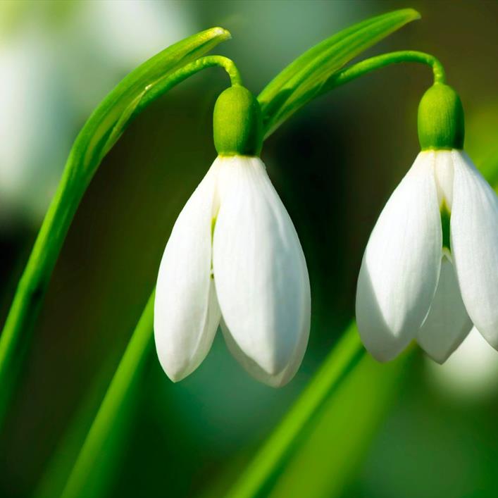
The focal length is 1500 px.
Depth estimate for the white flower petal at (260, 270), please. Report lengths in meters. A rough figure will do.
The depth is 0.13 m.

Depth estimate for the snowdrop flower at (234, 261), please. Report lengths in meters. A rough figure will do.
The depth is 0.13 m.

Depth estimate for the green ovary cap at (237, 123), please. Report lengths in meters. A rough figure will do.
The depth is 0.13 m.

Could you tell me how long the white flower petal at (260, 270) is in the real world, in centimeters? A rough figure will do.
It's about 2 cm long.

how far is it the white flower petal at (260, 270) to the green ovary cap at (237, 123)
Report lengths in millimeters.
Looks like 15 mm.

